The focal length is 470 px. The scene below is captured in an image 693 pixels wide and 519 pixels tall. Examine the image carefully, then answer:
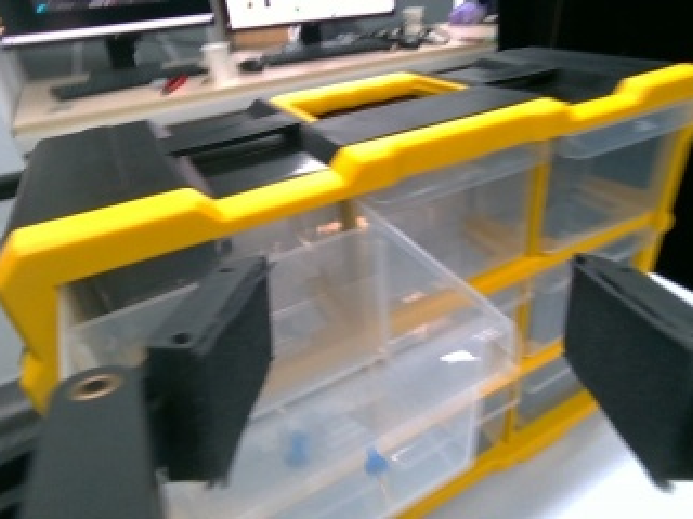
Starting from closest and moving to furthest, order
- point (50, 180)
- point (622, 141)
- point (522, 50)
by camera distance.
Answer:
point (50, 180)
point (622, 141)
point (522, 50)

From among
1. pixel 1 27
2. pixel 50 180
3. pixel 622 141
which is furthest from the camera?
pixel 1 27

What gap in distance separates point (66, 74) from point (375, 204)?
1866 mm

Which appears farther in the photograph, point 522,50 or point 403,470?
point 522,50

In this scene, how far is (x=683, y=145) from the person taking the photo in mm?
302

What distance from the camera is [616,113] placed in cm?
25.4

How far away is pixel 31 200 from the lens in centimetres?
18.8

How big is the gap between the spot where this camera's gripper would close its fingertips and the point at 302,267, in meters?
0.078

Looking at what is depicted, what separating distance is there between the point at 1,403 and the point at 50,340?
160.1 cm

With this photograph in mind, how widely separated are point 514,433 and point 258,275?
1.198 feet

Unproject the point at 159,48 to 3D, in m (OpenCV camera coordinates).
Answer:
(-0.677, -0.767, 1.724)

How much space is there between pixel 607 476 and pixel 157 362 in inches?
16.90

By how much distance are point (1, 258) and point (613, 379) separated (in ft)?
0.593

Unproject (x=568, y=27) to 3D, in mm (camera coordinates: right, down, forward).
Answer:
(532, -558, 1089)

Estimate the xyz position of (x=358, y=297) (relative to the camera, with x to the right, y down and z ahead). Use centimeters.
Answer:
(0.5, 1.6, 20.2)

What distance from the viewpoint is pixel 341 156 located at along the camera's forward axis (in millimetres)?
202

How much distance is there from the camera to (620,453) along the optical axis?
39.8 cm

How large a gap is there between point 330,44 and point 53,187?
1.614 metres

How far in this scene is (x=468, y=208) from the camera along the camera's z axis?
0.253 meters

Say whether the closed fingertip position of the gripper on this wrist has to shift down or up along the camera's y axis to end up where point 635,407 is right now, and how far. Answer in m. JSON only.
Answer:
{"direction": "down", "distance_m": 0.019}

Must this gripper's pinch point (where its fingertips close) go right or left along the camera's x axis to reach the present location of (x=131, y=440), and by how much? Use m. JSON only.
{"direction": "left", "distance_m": 0.043}

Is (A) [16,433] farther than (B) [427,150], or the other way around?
(A) [16,433]

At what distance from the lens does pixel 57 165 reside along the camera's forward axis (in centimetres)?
22.2

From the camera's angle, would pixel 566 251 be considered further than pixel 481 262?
Yes

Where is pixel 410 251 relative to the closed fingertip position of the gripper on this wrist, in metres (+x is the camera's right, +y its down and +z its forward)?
(0.007, -0.009, 0.056)

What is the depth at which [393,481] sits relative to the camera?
0.561 feet

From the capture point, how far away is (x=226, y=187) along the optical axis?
206 mm
